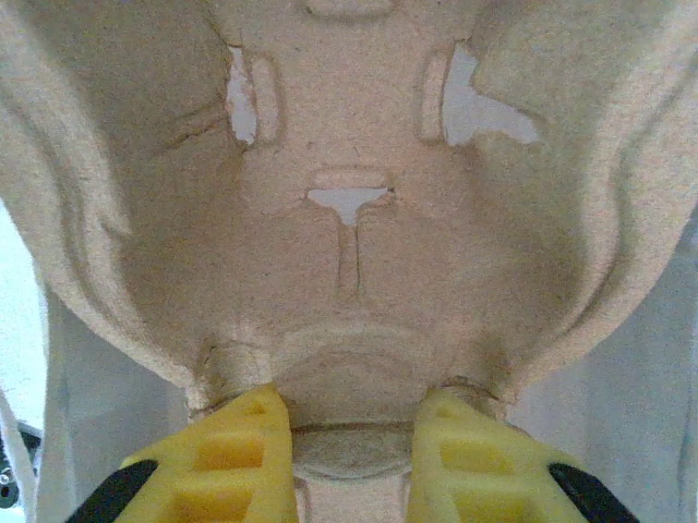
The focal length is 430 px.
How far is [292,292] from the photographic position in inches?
3.51

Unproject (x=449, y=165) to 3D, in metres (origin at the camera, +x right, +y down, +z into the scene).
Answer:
(0.024, -0.023, 0.101)

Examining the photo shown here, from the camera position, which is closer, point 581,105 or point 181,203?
point 581,105

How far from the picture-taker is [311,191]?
0.106 m

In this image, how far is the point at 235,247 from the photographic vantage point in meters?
0.096

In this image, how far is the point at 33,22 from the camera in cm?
5.5

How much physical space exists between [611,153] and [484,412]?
2.12 inches

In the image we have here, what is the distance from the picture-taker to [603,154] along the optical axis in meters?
0.062

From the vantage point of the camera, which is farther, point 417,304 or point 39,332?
point 39,332

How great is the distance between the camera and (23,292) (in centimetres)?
35.8

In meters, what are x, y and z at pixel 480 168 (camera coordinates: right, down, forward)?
(0.029, -0.021, 0.094)

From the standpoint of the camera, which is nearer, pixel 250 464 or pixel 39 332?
pixel 250 464

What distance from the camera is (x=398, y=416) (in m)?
0.081

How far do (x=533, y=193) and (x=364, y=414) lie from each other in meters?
0.054

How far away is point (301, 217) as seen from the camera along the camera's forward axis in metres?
0.105

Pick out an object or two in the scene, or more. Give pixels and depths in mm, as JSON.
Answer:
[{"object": "moulded-pulp cup carrier", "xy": [350, 274], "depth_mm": 91}]
